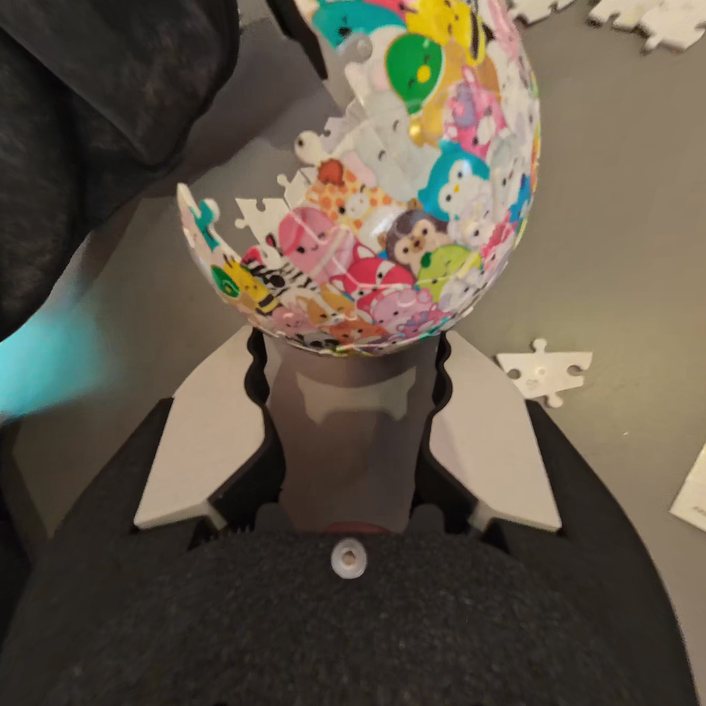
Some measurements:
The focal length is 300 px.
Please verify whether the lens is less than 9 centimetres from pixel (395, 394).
Nope.
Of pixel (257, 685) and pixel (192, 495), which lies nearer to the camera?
pixel (257, 685)
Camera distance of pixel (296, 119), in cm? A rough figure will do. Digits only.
23
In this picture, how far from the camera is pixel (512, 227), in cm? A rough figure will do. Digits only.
8
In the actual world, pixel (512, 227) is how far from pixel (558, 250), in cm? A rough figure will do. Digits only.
10
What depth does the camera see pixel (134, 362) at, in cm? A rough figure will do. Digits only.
26
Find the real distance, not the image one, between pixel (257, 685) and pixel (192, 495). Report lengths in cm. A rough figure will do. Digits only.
3
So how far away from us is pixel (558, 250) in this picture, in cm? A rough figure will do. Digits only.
16
